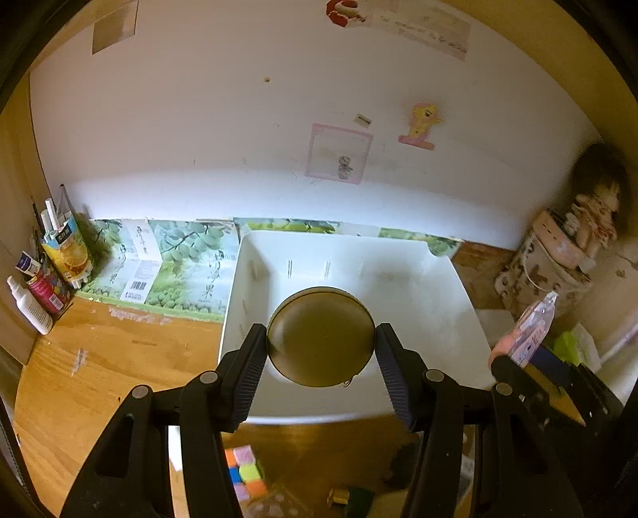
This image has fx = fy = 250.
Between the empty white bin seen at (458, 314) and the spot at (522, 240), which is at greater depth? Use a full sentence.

From the camera's viewpoint, the farther of the empty white bin seen at (458, 314) and the spot at (522, 240) is the spot at (522, 240).

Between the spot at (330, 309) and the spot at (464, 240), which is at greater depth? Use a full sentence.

From the camera's viewpoint, the farther of the spot at (330, 309) and the spot at (464, 240) is the spot at (464, 240).

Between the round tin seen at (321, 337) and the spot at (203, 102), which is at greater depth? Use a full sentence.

From the camera's viewpoint, the farther of the round tin seen at (321, 337) and the spot at (203, 102) is the spot at (203, 102).

